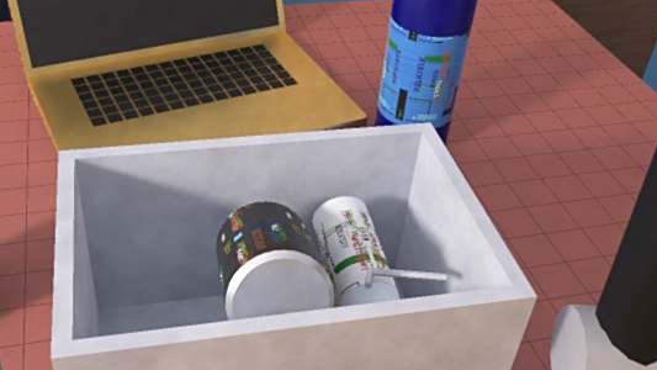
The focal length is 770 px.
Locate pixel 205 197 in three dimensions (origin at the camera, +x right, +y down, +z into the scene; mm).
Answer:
(-101, 11, 624)

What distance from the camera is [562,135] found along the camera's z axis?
96.2cm

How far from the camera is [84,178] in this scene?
58.3 centimetres

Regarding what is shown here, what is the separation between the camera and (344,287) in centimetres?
58.0

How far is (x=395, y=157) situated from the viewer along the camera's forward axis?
0.65 metres

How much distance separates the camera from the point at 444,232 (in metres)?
0.61

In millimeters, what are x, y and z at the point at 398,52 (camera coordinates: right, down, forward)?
(75, -142, 831)

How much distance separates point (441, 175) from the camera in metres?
0.60

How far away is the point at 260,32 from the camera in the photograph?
107.7 centimetres

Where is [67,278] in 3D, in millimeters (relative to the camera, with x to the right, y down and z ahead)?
(-164, 58, 475)

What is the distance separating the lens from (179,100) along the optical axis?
93.1cm

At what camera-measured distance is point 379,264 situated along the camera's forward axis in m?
0.59
